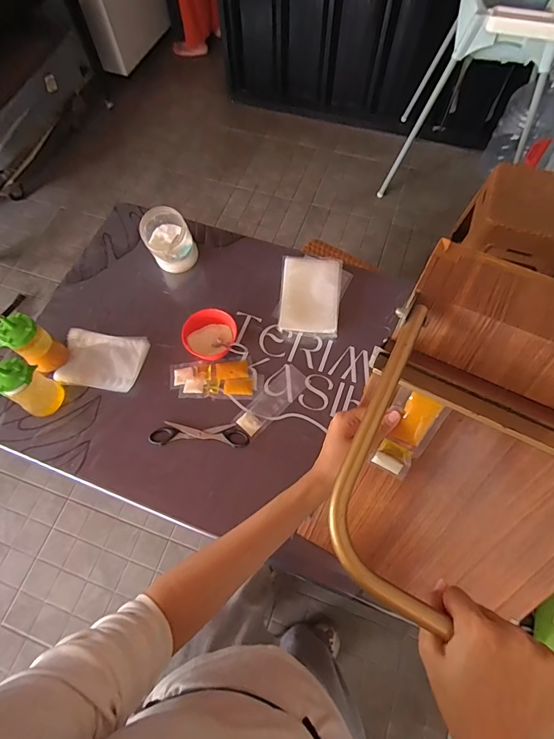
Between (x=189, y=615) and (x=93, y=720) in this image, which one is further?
(x=189, y=615)

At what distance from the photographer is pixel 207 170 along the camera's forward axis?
1.92 m

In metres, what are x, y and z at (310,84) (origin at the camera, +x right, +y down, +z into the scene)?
(0.172, -1.481, 1.991)

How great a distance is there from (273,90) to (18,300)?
1674mm

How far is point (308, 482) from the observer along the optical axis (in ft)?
1.30

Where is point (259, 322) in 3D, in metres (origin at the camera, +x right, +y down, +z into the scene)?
(-0.035, -0.095, 0.783)

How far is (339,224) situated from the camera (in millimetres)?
1810

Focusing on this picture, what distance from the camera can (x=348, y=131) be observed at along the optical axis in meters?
2.06

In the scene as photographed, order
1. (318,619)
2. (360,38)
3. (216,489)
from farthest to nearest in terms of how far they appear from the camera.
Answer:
(360,38) → (318,619) → (216,489)

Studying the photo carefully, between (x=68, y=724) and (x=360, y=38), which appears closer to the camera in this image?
(x=68, y=724)

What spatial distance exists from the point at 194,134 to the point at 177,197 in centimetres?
43.4

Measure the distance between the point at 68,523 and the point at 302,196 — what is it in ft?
5.60

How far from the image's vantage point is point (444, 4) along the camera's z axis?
1.52 metres

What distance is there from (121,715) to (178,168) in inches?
83.52

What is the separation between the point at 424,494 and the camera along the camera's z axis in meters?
0.48

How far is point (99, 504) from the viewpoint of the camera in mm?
1333

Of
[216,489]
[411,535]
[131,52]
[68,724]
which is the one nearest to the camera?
[68,724]

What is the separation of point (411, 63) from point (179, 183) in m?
1.21

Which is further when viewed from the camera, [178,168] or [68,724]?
[178,168]

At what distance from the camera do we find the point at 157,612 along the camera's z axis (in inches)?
13.53

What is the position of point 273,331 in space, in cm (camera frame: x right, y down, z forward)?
(-0.8, -7.8, 77.7)

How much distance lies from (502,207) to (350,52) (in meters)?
1.26

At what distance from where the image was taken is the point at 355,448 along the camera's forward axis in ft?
1.05
